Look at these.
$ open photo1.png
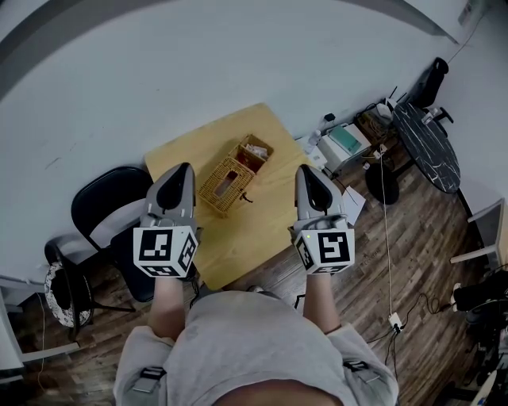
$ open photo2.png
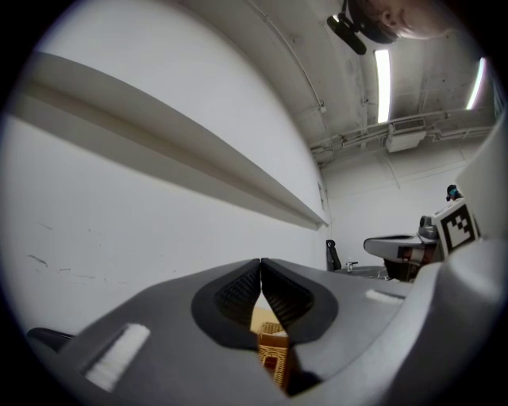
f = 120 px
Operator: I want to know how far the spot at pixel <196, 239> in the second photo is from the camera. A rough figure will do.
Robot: I'd estimate 0.4 metres.
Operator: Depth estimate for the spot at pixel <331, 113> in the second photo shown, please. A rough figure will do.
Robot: The spot at pixel <331, 113> in the second photo shown sits about 1.7 metres away.
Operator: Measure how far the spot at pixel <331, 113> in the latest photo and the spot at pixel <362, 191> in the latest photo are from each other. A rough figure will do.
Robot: My estimate is 1.8 metres.
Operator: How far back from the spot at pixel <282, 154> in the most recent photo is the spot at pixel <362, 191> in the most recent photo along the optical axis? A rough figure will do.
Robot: It's 1.3 metres farther away.
